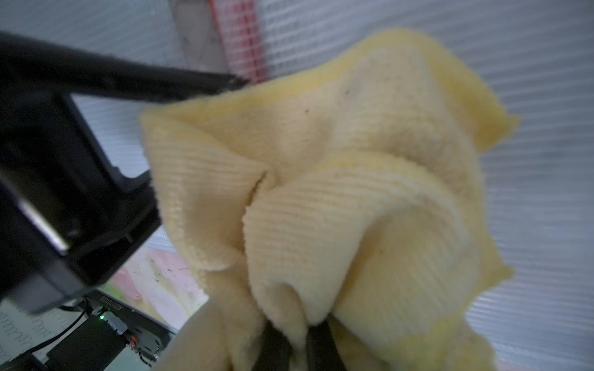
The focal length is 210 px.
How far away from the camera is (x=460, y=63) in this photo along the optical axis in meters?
0.060

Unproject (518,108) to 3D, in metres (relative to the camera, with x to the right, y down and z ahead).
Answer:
(0.067, -0.021, 0.061)

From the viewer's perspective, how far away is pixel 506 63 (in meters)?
0.059

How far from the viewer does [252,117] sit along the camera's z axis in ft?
0.233

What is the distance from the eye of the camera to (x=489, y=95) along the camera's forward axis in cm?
6.0

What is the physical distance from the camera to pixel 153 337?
25.8 centimetres

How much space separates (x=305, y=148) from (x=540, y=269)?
0.099 m

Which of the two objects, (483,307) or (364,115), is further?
(483,307)

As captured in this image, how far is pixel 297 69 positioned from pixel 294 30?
0.46 inches

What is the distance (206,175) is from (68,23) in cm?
13.1

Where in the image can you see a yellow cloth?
(354, 176)

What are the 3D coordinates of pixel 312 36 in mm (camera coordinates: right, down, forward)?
(7, -48, 73)

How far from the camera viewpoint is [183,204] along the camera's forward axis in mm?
62

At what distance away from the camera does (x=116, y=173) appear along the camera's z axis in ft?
0.246

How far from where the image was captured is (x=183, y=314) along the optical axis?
22.0 centimetres

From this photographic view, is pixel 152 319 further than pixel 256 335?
Yes

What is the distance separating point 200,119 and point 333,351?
0.078 meters

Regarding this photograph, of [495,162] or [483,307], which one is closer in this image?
[495,162]
